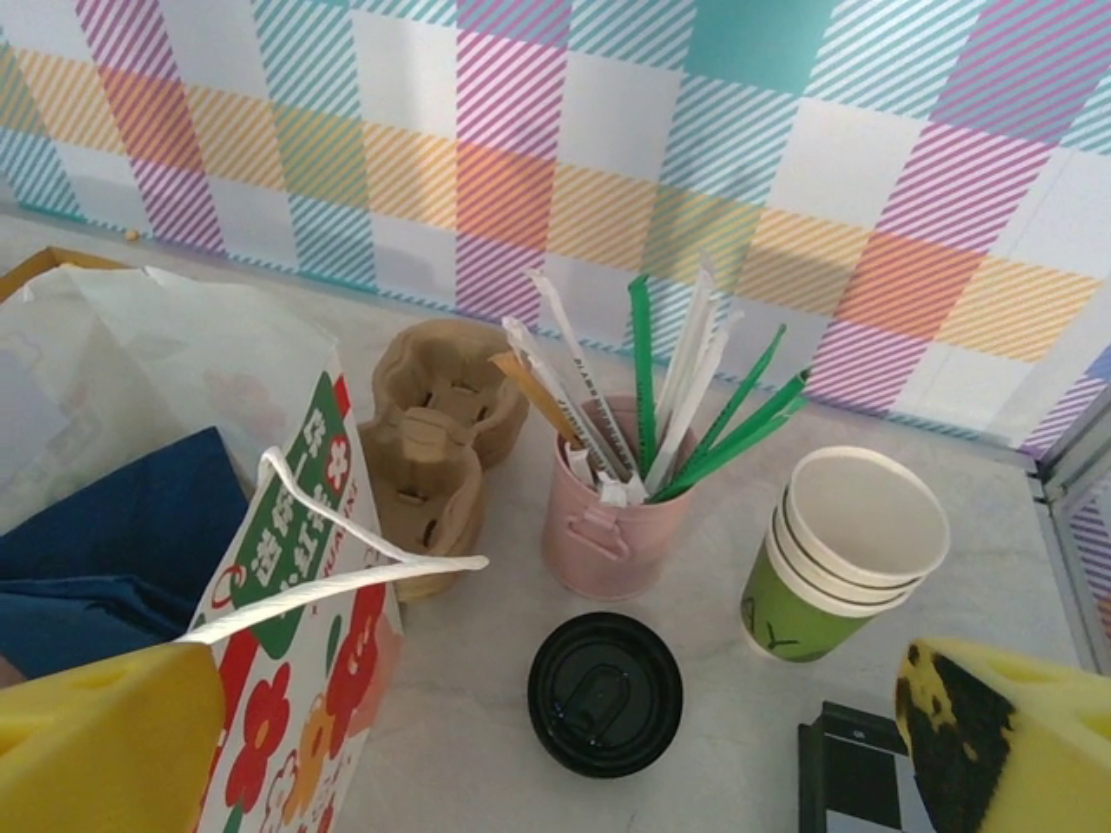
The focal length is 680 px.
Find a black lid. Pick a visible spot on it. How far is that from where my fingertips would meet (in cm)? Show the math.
Where the fingertips would meet: at (558, 676), depth ≈ 9.3 cm
Black lid: at (603, 677), depth ≈ 41.3 cm
Forward = object depth - fingertip depth = 41.3 - 9.3 = 32.0 cm
Right of the fingertips ≈ 3.2 cm
Down from the fingertips ≈ 12.2 cm
Straight-line distance = sqrt(forward^2 + right^2 + down^2) = sqrt(32.0^2 + 3.2^2 + 12.2^2) = 34.4 cm
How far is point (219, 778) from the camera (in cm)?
19.3
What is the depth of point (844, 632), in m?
0.403
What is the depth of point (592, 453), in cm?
43.3
